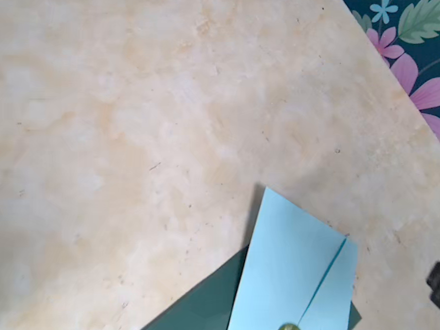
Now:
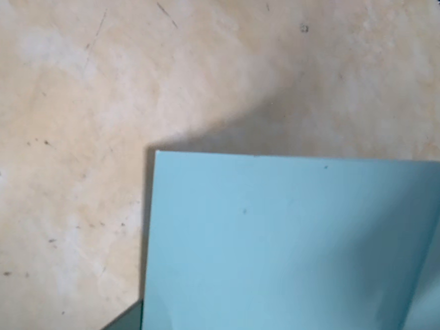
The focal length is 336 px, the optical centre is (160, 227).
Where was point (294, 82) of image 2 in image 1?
[328, 175]
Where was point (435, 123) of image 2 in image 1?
[424, 210]
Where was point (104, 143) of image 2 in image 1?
[242, 188]
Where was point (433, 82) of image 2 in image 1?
[426, 186]
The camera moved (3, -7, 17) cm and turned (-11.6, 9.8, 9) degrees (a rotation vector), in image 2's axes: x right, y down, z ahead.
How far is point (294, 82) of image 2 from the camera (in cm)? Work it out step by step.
In image 1: (328, 175)
Lens distortion: small, but non-square pixels can throw off triangulation
Depth ≈ 15.8 cm
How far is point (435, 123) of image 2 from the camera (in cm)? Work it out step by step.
In image 1: (424, 210)
Lens distortion: small, but non-square pixels can throw off triangulation
Depth ≈ 21.8 cm
